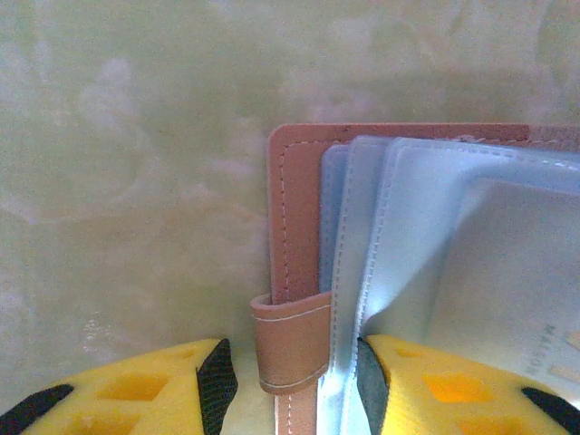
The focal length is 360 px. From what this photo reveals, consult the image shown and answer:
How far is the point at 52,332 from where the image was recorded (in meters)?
0.081

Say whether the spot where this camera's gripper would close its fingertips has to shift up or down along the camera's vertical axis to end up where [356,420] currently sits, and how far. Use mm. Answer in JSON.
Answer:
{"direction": "down", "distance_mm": 21}

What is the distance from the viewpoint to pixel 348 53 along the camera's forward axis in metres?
0.080

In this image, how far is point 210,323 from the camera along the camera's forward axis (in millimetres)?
88

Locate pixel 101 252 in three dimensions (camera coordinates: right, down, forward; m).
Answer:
(-0.042, 0.008, 0.079)

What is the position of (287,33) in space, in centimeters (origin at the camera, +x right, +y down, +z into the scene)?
(0.0, -4.0, 7.6)

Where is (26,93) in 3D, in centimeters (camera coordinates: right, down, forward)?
(-5.2, -2.4, 6.9)

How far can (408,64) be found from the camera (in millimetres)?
83

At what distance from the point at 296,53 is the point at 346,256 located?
46mm

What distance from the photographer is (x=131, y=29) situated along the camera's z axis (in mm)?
70

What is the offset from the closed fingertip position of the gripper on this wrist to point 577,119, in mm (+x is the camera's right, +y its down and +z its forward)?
(78, -57, 1)

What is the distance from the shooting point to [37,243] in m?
0.076

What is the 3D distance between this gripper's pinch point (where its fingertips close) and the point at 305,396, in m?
0.020

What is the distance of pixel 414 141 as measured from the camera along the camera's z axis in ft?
0.224

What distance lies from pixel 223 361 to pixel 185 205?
0.037 m

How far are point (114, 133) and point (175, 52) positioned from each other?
2.1 cm

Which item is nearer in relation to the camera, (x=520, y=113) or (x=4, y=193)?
(x=4, y=193)

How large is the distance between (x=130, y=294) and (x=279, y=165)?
1.81 inches

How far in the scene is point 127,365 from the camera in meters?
0.070

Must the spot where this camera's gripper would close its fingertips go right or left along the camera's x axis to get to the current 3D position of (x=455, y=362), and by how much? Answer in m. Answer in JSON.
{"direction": "right", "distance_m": 0.033}

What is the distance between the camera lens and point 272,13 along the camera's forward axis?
75 mm

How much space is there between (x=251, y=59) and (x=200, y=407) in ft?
0.229

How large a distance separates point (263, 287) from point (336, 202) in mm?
29
